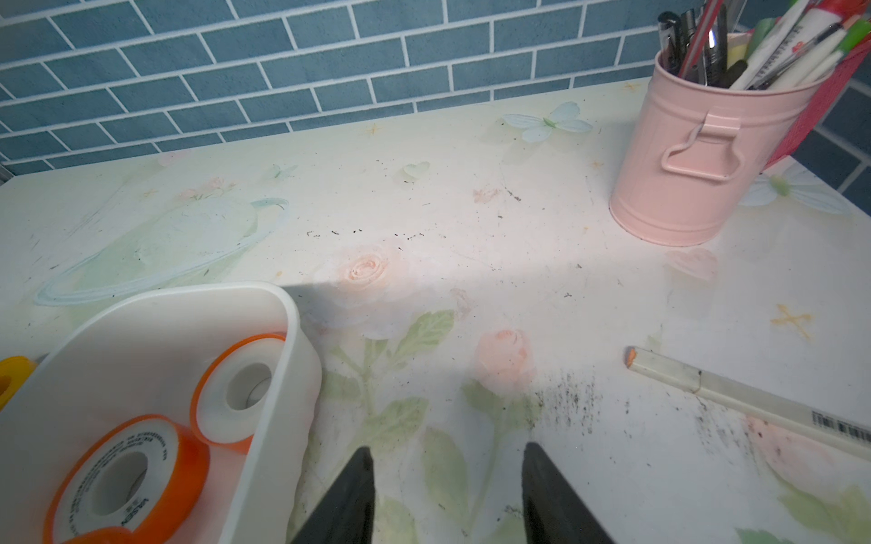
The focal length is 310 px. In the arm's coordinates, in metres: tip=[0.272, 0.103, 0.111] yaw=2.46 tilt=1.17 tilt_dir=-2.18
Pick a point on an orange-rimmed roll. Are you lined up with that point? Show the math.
Orange-rimmed roll: pixel (231, 390)
Where the gripper would land, going straight down: (470, 504)
Error right in the picture: about -0.158 m
Error up in the picture: about 0.058 m
Picture right, in the arm's axes = (cos(yaw), sin(yaw)) = (cos(2.46), sin(2.46)) = (-0.777, 0.630)
Picture up, in the arm's axes = (-sin(yaw), cos(yaw)) = (-0.630, -0.777)
Move = error right * picture right + error up * picture up = -0.158 * (-0.777, 0.630) + 0.058 * (-0.630, -0.777) = (0.086, -0.145) m
Target = tip + move = (0.272, 0.103) + (0.086, -0.145) = (0.358, -0.042) m
Length of the move = sqrt(0.086^2 + (-0.145)^2) = 0.169 m
Lined up (within 0.02 m)? 0.169 >= 0.02, so no
